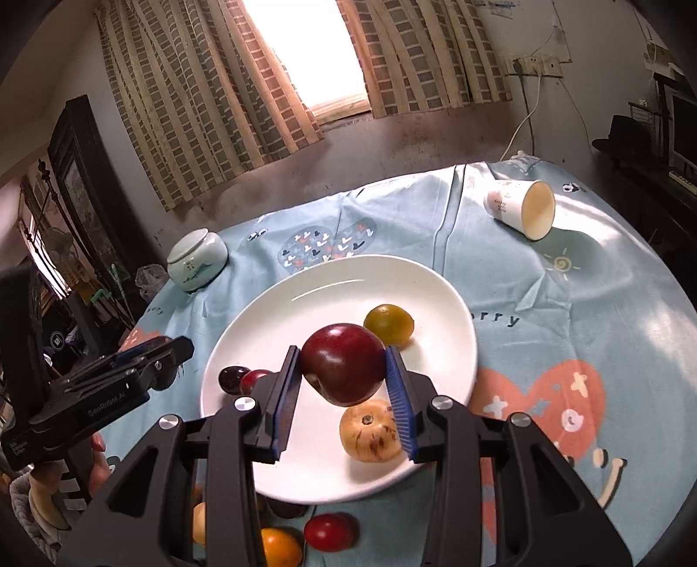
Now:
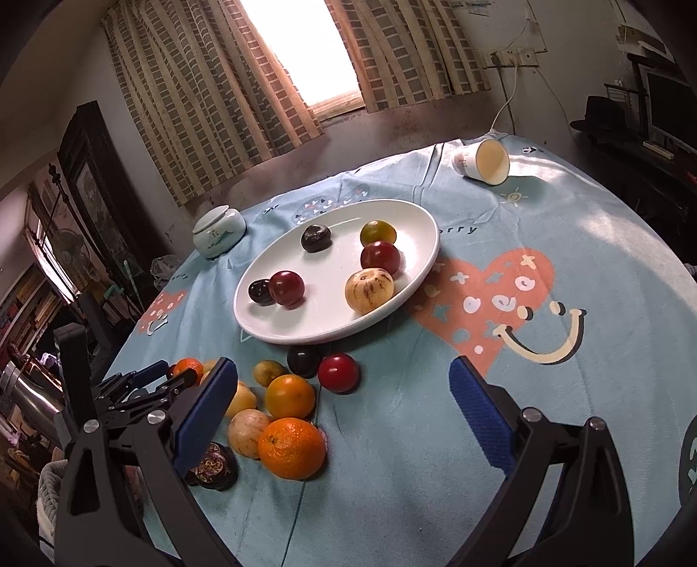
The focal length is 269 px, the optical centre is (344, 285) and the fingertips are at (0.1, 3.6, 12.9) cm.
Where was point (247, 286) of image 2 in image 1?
[217, 373]
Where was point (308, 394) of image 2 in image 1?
[294, 557]
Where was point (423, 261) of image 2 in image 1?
[454, 381]
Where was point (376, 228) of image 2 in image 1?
[387, 319]
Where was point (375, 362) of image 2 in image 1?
[376, 522]
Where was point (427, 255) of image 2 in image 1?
[459, 373]
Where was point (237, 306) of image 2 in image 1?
[204, 399]
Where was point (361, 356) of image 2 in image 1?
[358, 511]
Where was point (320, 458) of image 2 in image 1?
out of view
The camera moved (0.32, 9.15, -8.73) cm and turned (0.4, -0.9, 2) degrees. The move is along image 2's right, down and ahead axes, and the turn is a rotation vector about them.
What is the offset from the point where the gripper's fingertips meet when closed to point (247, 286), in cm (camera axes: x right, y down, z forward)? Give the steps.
In image 1: (217, 373)
Lens distortion: too large to triangulate
Depth by eye ≈ 34.1 cm
Right of the camera ≈ -13.0 cm
Down from the camera ≈ 0.2 cm
Offset = (right, down, depth) - fingertips = (-13.0, 0.2, 34.1) - (0.1, 3.6, 12.9) = (-13.1, -3.4, 21.2) cm
Between the fingers? no
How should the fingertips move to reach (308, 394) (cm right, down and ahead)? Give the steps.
In image 1: (294, 557)
Lens distortion: too large to triangulate
Depth by eye ≈ 19.1 cm
Right of the camera ≈ -2.8 cm
Down from the camera ≈ 8.3 cm
Offset = (right, down, depth) - fingertips = (-2.8, 8.3, 19.1) - (0.1, 3.6, 12.9) = (-2.9, 4.7, 6.2) cm
Between the fingers? no
